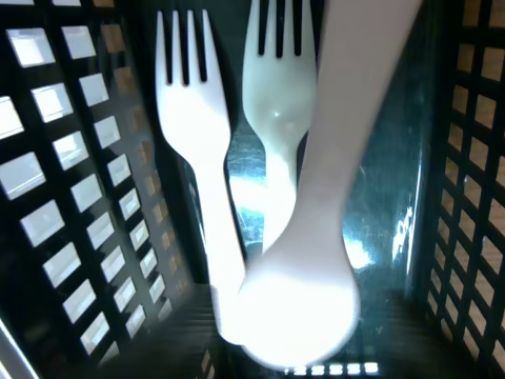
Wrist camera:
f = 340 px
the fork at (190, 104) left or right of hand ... left
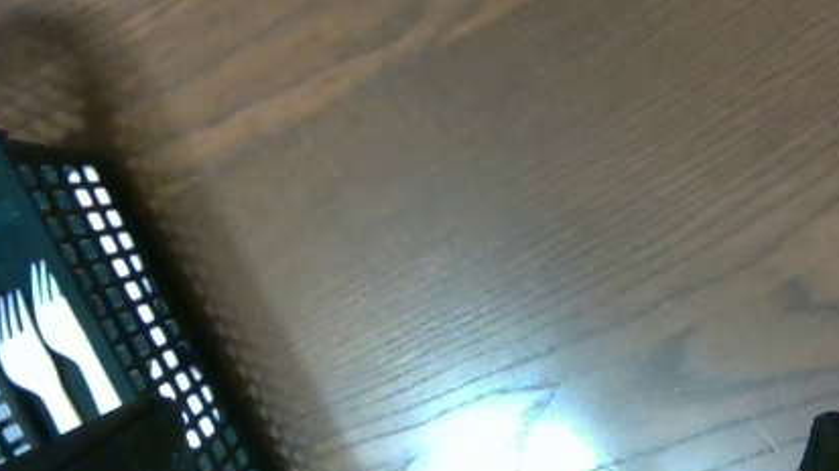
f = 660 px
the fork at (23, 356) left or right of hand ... left
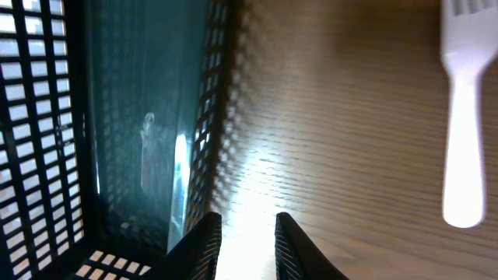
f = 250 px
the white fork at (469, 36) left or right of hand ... right
